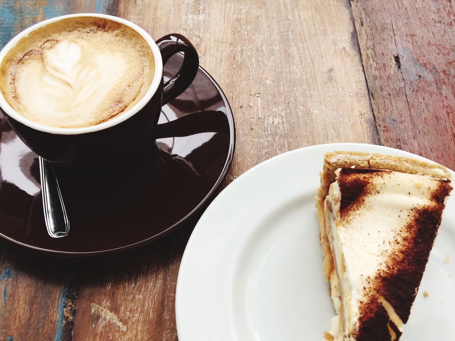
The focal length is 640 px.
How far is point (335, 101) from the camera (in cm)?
46.1
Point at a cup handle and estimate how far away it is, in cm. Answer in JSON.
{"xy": [186, 68], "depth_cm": 39.2}
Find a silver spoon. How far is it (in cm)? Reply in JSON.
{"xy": [52, 201], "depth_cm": 37.5}
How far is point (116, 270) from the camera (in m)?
0.381
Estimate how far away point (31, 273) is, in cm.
37.6
